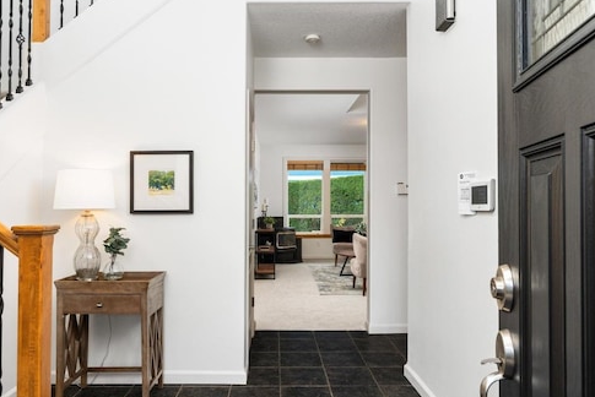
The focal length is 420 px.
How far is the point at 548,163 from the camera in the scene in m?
0.65

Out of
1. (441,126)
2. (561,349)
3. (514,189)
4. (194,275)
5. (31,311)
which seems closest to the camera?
(561,349)

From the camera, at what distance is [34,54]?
9.27 feet

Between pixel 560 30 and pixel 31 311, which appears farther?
pixel 31 311

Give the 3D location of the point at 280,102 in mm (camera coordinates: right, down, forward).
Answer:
(-257, -1371, 6050)

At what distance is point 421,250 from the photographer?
2.66 m

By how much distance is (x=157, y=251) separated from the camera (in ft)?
9.18

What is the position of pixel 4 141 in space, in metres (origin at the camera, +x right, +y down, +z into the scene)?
(-1.76, -0.34, 2.42)

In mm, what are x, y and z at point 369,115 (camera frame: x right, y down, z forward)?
(670, -771, 4015)

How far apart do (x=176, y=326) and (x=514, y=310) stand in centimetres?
245

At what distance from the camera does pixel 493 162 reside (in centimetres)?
180

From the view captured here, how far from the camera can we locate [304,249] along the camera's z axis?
9324 millimetres

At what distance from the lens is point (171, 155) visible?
9.20 feet

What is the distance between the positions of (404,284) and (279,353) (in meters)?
1.36

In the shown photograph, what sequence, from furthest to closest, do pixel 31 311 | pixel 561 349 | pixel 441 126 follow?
pixel 441 126 → pixel 31 311 → pixel 561 349

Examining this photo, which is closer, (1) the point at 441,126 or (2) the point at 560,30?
(2) the point at 560,30

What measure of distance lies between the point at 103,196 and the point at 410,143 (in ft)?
6.69

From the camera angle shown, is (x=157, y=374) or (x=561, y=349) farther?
(x=157, y=374)

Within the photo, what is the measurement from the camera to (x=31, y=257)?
5.13 feet

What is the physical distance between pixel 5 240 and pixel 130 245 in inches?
47.6

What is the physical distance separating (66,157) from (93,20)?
96 cm

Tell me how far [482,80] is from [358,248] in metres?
3.99

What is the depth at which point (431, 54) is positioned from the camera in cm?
256
